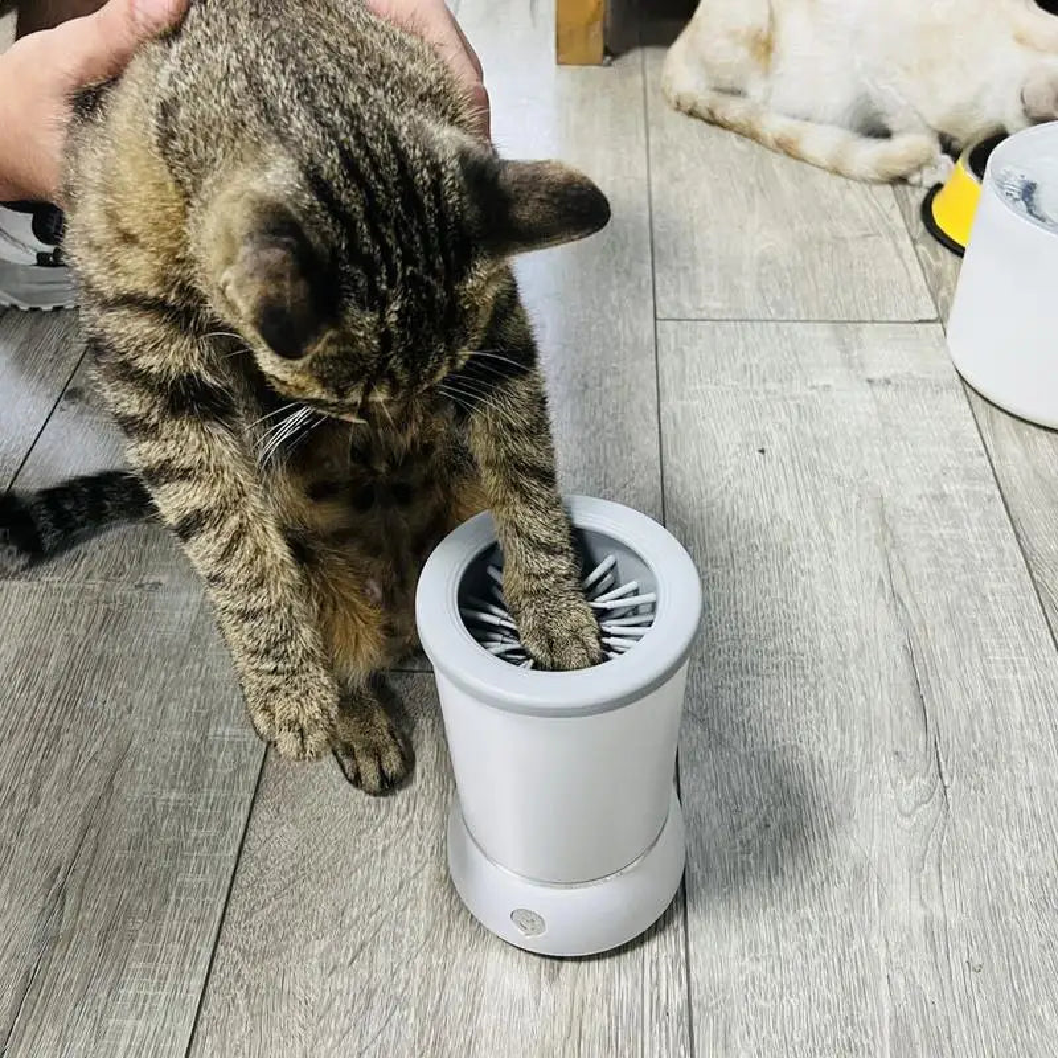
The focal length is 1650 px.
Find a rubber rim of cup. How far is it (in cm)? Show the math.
Pixel: (561, 684)
Edge pixels: (421, 634), (701, 605)
Size in the image = sqrt((701 - 421)^2 + (634 - 605)^2) = 281 px
Real size: about 10.5 cm
Distance = focal length * real size / size in the image = 1650 * 10.5 / 281 = 61.7 cm
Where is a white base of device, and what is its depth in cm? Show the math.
Pixel: (568, 903)
Edge pixels: (462, 895), (679, 888)
Size in the image = sqrt((679 - 462)^2 + (895 - 888)^2) = 217 px
Real size: about 9.1 cm
Distance = focal length * real size / size in the image = 1650 * 9.1 / 217 = 69.2 cm
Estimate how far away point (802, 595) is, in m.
0.829
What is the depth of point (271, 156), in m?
0.588
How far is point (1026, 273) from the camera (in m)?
0.873
